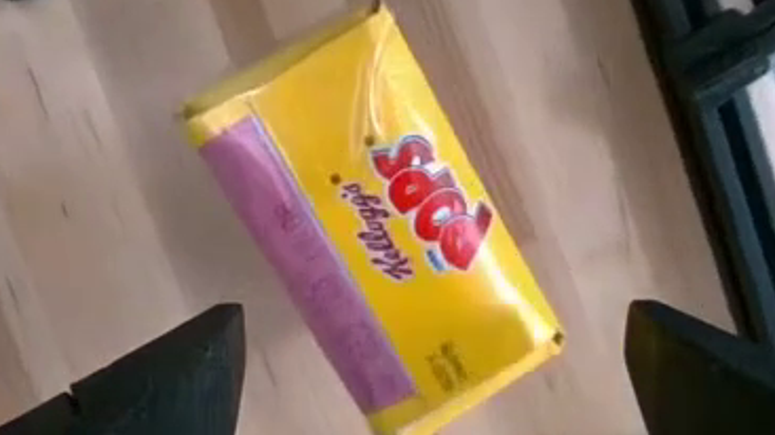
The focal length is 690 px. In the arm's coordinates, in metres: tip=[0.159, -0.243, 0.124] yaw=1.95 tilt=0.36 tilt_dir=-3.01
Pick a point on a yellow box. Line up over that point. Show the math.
Yellow box: pixel (319, 134)
Where the gripper would land: (437, 319)
Error right in the picture ~ -0.020 m
Error up in the picture ~ 0.032 m
Picture right, in the arm's axes = (cos(yaw), sin(yaw)) = (cos(1.95), sin(1.95)) = (-0.370, 0.929)
Picture up, in the arm's axes = (-sin(yaw), cos(yaw)) = (-0.929, -0.370)
Move = error right * picture right + error up * picture up = -0.020 * (-0.370, 0.929) + 0.032 * (-0.929, -0.370) = (-0.022, -0.030) m
Goal = tip + move = (0.159, -0.243) + (-0.022, -0.030) = (0.137, -0.273) m
Distance to move = sqrt((-0.022)**2 + (-0.030)**2) = 0.037 m
Lined up already (within 0.02 m)? 0.037 >= 0.02, so no
